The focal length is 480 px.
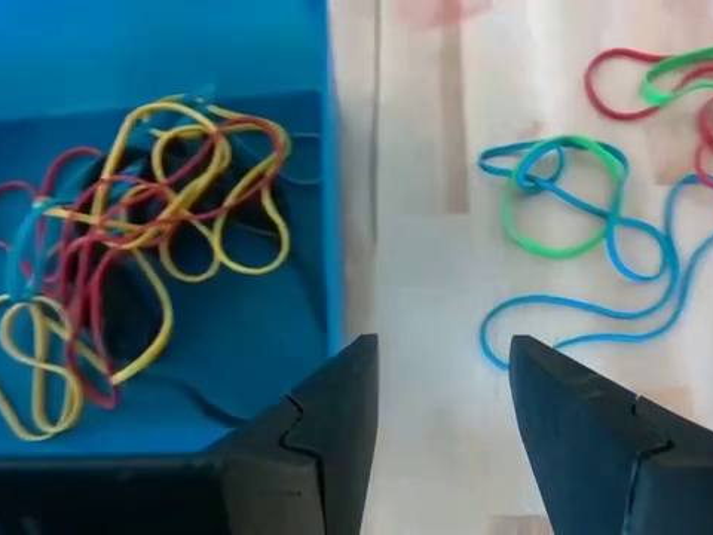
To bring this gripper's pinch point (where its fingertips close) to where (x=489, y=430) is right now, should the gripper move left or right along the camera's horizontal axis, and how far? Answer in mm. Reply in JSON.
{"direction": "right", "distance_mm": 34}

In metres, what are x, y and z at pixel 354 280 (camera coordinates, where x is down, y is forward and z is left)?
(0.006, 0.220, 0.000)

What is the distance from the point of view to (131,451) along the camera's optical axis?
0.209 meters

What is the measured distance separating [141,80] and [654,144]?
25.0 centimetres

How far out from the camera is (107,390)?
217 mm

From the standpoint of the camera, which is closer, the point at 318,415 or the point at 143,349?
the point at 318,415

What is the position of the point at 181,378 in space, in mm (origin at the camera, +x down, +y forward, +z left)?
(48, 215, 75)

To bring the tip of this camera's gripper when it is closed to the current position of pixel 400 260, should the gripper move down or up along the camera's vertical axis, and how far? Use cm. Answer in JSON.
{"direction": "up", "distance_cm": 2.3}

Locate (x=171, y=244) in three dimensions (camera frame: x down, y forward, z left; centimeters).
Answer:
(-1.0, 21.9, 8.0)

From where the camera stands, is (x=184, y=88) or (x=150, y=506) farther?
(x=184, y=88)

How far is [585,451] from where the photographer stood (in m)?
0.068

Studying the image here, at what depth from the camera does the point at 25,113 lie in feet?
0.868

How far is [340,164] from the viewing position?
0.784 feet

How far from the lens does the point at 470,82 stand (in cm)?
24.3

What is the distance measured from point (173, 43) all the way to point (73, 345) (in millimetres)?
138

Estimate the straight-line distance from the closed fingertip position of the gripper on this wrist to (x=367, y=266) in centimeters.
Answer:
11.6

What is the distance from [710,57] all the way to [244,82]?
0.235 meters

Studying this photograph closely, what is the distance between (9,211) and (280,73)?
151 millimetres

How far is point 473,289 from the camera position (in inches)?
8.28

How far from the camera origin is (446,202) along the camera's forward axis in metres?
0.225

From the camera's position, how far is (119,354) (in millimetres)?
202

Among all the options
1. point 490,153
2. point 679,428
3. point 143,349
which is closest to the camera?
point 679,428

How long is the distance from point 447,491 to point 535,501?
1.36 inches

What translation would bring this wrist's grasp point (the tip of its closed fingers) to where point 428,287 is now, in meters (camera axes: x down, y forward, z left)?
(-0.011, 0.106, -0.012)

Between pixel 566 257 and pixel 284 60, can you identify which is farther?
pixel 284 60

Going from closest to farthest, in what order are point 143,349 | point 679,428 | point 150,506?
point 150,506 → point 679,428 → point 143,349

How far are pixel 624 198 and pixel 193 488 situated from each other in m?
0.228
